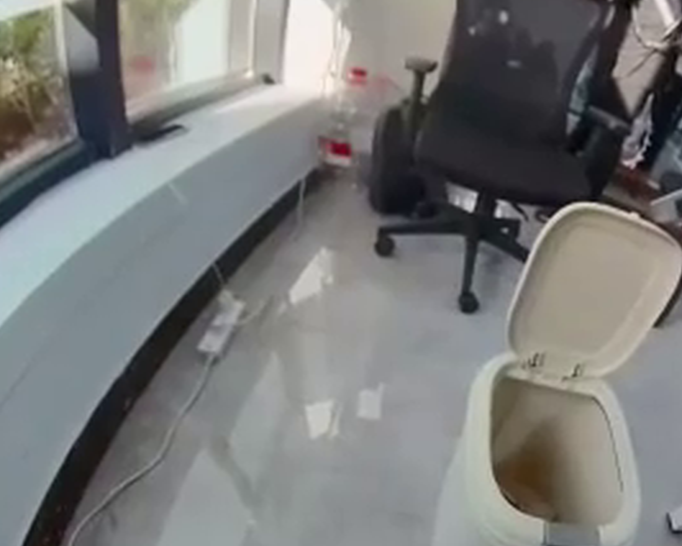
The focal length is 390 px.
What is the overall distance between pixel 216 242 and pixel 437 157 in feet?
2.071

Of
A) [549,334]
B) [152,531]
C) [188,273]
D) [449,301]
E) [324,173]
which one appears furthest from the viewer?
[324,173]

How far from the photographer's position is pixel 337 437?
811 millimetres

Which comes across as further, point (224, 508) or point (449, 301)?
point (449, 301)

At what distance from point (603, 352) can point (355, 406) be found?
1.913 ft

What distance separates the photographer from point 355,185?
180.9 centimetres

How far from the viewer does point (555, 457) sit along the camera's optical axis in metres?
0.520

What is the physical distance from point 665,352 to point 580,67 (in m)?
1.064

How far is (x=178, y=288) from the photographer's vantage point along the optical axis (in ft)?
3.385

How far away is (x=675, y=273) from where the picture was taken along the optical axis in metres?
0.359

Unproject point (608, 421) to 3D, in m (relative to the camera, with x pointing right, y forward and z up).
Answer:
(0.342, 0.394, -0.179)

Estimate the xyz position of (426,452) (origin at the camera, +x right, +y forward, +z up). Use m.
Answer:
(0.172, 0.771, -0.385)

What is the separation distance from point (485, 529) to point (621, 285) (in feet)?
1.124

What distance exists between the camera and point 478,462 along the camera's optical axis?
1.193ft

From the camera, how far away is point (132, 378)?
885mm

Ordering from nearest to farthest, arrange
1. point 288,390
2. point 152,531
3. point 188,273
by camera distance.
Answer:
point 152,531, point 288,390, point 188,273

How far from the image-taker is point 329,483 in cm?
72.0

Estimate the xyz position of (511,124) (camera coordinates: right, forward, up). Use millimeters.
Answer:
(535, 1278, 537)

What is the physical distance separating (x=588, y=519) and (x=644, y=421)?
0.700 metres

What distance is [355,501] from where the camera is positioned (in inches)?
26.99

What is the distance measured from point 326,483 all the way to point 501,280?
950mm

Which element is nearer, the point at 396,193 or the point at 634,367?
the point at 634,367

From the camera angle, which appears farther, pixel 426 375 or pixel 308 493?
pixel 426 375
